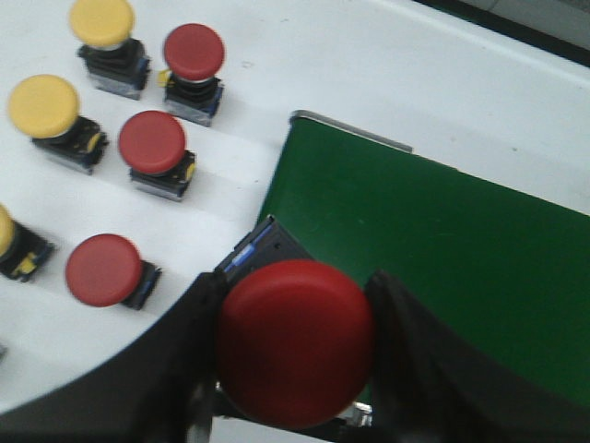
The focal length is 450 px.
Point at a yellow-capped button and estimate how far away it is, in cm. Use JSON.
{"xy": [6, 225], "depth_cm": 23.9}
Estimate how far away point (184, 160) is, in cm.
29.5
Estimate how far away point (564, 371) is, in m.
0.267
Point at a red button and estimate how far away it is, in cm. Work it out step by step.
Position in the image: (194, 46)
Endpoints: (166, 38), (220, 65)
Size in the image = sqrt((220 - 166)^2 + (65 - 38)^2) = 60 px
True size ≈ 3.6 cm
Distance = focal length * true size / size in the image = 450 * 3.6 / 60 = 27.0 cm
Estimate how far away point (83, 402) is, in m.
0.064
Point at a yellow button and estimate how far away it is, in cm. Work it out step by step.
Position in the image: (43, 105)
Endpoints: (43, 75), (43, 137)
Size in the image = 137 - 75 = 62 px
True size ≈ 3.7 cm
Distance = focal length * true size / size in the image = 450 * 3.7 / 62 = 26.9 cm
